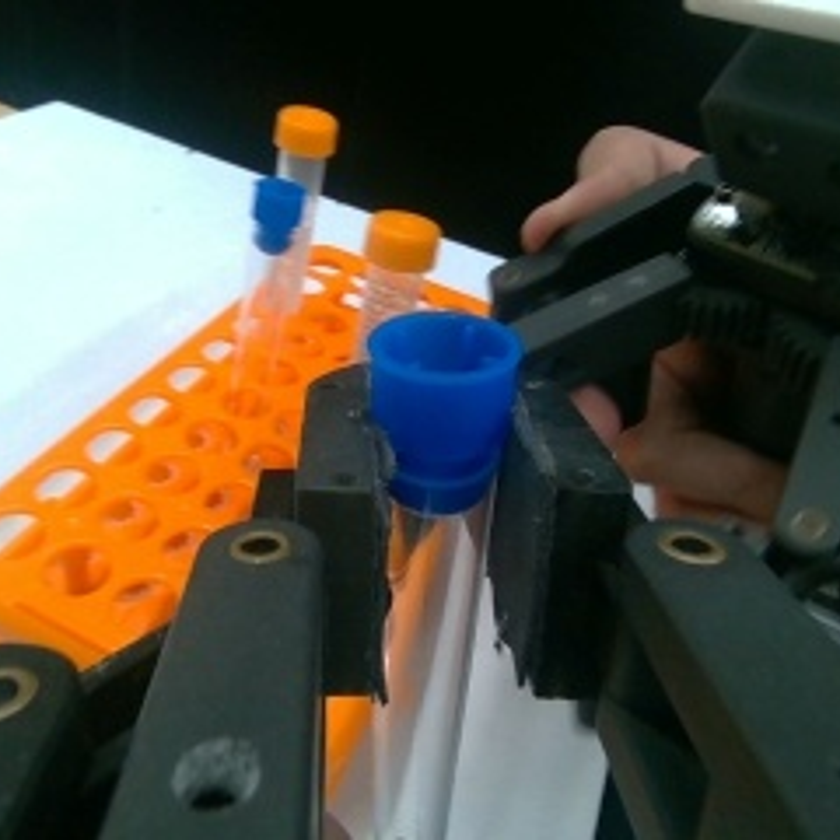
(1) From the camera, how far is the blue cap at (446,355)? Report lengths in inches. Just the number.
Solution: 3.9
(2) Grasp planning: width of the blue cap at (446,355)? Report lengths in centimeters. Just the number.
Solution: 1.7
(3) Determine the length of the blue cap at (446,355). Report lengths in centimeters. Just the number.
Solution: 2.6
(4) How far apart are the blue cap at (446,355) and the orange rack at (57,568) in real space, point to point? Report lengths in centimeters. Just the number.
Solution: 15.0
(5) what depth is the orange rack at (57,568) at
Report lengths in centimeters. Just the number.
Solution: 20.7
